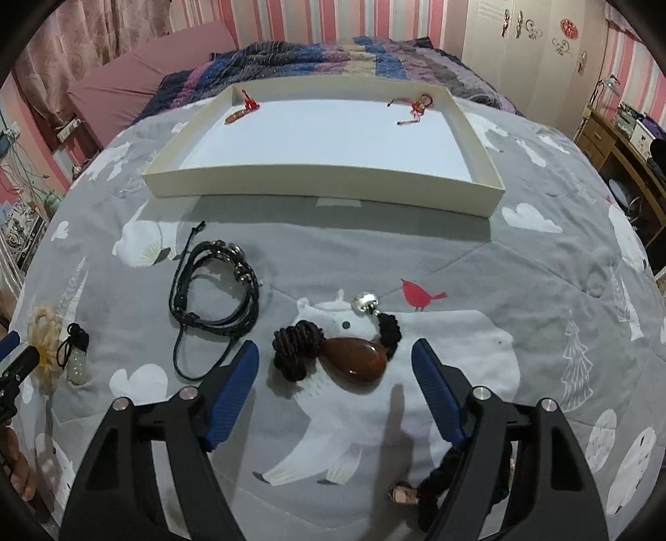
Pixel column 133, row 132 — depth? Approximately 34.0 centimeters.
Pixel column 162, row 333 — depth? Approximately 14.6 centimeters.
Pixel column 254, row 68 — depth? Approximately 114.2 centimeters.
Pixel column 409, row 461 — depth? Approximately 10.7 centimeters.
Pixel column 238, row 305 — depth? Approximately 15.6 centimeters.
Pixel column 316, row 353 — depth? Approximately 13.3 centimeters.
